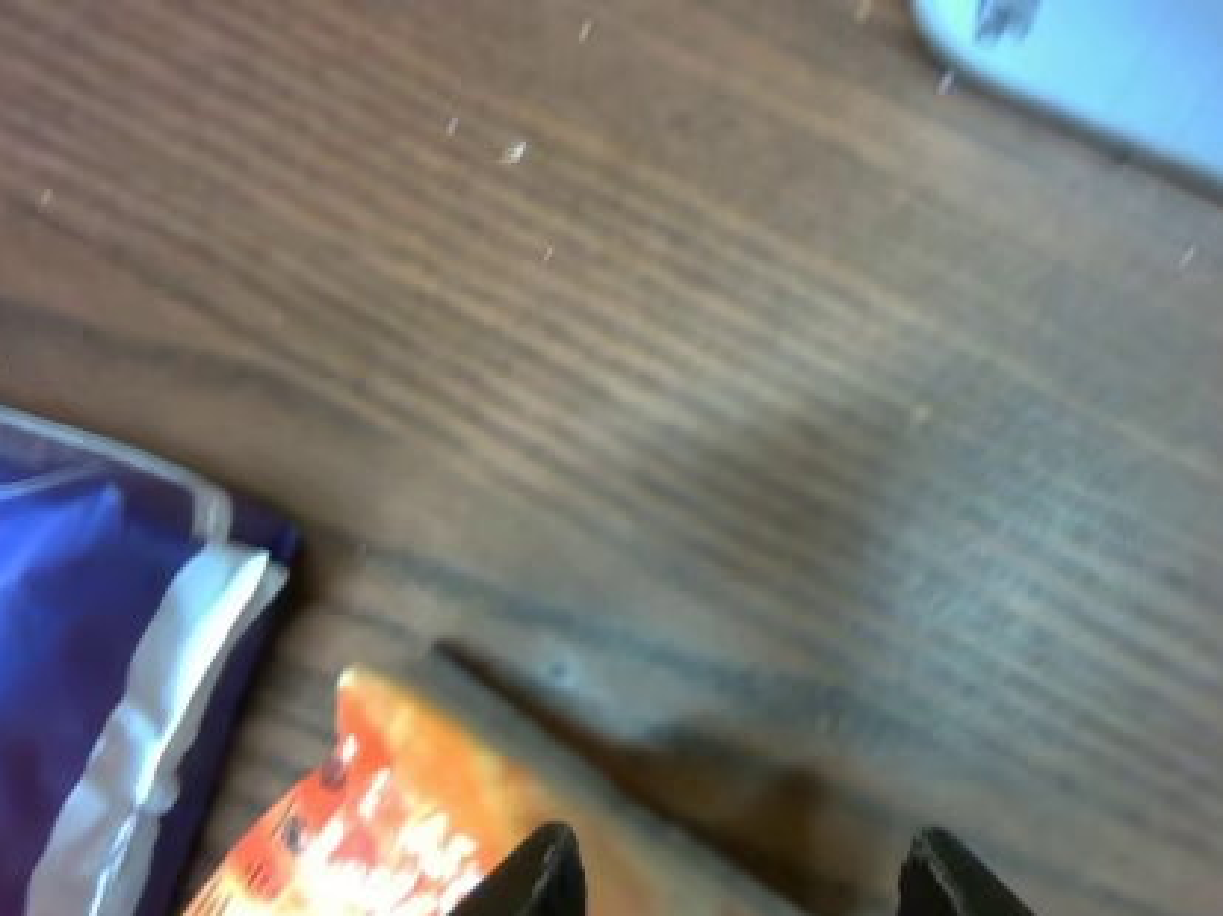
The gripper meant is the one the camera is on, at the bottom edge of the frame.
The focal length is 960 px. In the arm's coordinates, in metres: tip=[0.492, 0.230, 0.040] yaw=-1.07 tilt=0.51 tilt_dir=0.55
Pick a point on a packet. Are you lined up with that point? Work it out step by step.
Packet: pixel (444, 778)
Where the gripper would land: (744, 793)
Offset right in the picture ≈ -0.034 m
Offset up in the picture ≈ 0.006 m
Picture right, in the arm's axes = (cos(yaw), sin(yaw)) = (cos(-1.07), sin(-1.07)) = (0.480, -0.877)
Picture up, in the arm's axes = (-sin(yaw), cos(yaw)) = (0.877, 0.480)
Move = offset right * picture right + offset up * picture up = -0.034 * (0.480, -0.877) + 0.006 * (0.877, 0.480) = (-0.011, 0.033) m
Target = tip + move = (0.492, 0.230) + (-0.011, 0.033) = (0.481, 0.263) m
Distance to move = sqrt((-0.011)^2 + 0.033^2) = 0.035 m
Lined up (within 0.02 m)? 0.035 >= 0.02, so no
